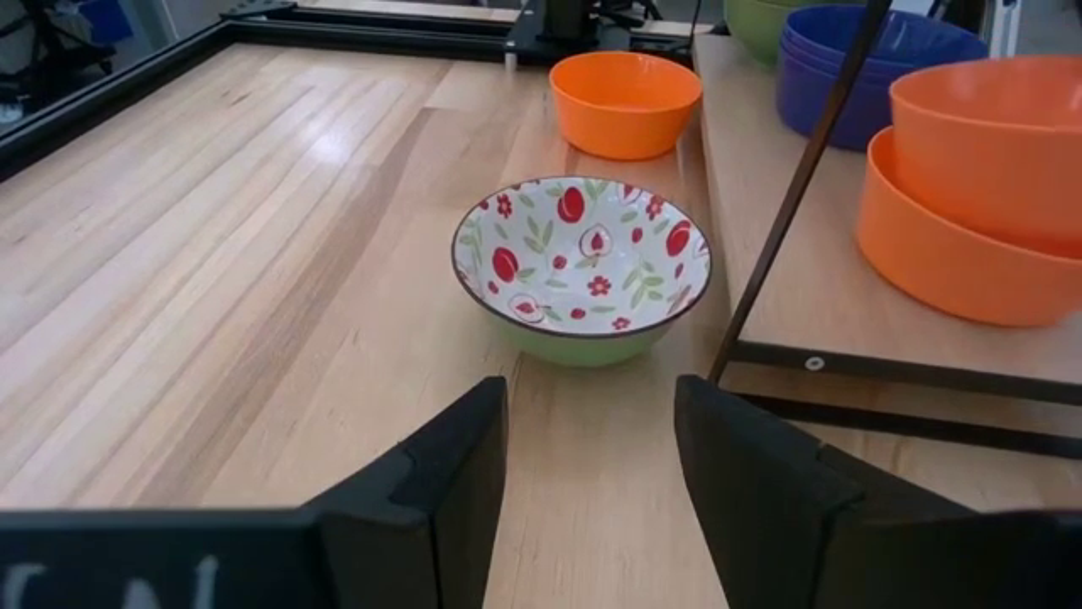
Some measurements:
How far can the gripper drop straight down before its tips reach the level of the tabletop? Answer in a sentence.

I'd estimate 12.1cm.

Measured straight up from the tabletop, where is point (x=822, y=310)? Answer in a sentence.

It's 4.6cm up.

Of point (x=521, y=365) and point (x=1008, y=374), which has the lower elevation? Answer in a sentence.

Point (x=521, y=365) is lower.

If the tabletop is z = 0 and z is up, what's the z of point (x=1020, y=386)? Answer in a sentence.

It's 4.1cm up.

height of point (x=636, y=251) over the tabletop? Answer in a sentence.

Its height is 2.8cm.

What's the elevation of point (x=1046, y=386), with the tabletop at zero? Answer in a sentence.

Its height is 4.2cm.

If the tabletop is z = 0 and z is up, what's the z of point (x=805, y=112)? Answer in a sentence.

It's 6.2cm up.

